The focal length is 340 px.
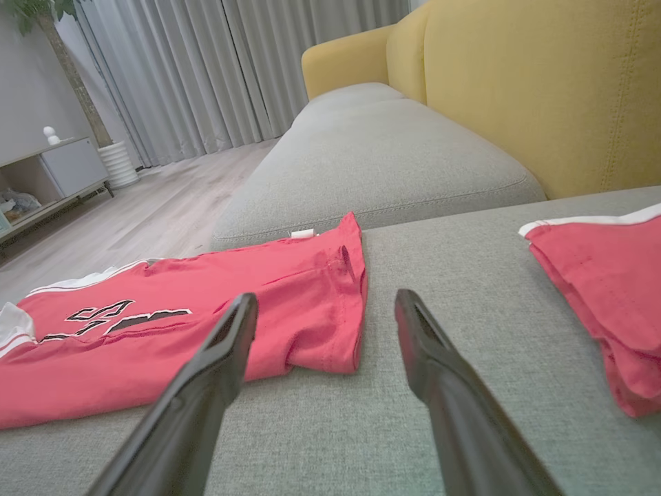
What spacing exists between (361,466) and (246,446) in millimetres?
57

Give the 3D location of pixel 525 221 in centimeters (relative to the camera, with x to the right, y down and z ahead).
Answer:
(17.5, -2.4, 31.1)

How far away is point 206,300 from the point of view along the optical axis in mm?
278

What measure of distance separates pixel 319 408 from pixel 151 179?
335.4 centimetres

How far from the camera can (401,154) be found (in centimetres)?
62.3

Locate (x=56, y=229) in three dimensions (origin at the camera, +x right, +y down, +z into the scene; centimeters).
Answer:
(-187.3, -13.2, 225.3)

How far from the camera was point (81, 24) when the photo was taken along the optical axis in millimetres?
3134

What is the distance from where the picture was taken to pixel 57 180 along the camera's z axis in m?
2.240

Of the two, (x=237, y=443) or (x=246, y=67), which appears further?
(x=246, y=67)

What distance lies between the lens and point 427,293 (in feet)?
0.758

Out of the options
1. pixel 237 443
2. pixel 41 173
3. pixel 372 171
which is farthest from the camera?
pixel 41 173

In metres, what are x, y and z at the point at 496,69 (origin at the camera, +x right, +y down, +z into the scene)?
(0.323, -0.348, 0.692)

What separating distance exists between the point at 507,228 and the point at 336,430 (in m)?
0.236

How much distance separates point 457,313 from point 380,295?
53 millimetres

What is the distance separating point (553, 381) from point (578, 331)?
0.041 meters

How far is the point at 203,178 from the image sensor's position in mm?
2608

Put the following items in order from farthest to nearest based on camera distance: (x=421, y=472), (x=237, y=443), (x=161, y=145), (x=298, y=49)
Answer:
(x=161, y=145), (x=298, y=49), (x=237, y=443), (x=421, y=472)

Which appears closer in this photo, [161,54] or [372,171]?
[372,171]

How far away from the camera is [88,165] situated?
2.519 m

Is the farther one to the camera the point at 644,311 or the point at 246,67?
the point at 246,67

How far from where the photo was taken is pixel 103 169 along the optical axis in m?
2.664

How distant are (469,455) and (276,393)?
0.455 ft

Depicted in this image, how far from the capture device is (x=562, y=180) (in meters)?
0.507
